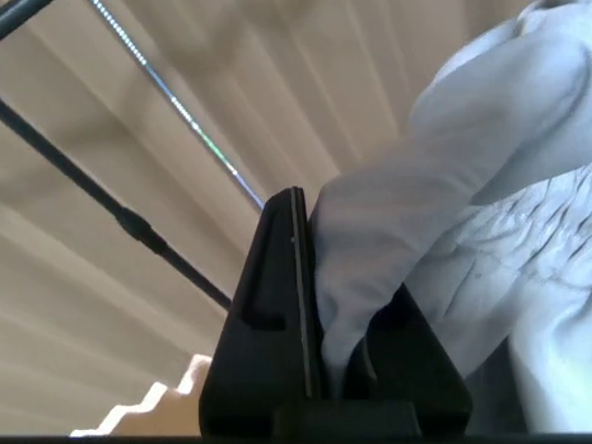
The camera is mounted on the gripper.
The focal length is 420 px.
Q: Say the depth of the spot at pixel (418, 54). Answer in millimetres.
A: 964mm
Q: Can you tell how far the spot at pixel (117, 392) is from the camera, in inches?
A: 52.0in
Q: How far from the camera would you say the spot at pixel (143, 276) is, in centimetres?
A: 104.1cm
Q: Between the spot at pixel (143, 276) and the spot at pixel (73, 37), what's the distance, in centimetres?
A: 58.0cm
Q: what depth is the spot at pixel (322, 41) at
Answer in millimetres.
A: 856mm
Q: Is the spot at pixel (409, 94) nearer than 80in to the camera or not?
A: yes
